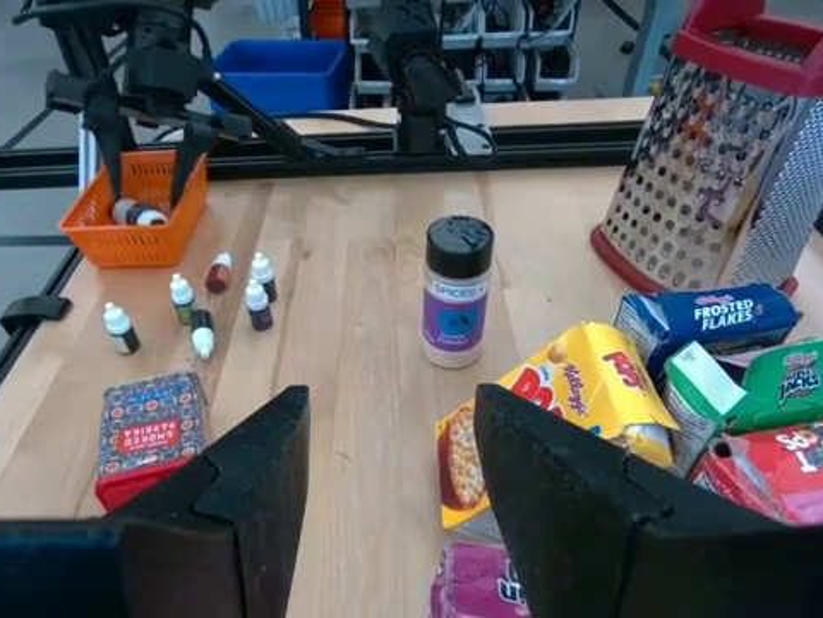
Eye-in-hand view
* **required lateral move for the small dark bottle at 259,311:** left
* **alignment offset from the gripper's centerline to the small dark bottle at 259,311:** left: 7.6 cm; down: 10.7 cm
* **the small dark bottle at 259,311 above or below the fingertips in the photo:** above
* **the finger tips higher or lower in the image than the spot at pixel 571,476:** higher
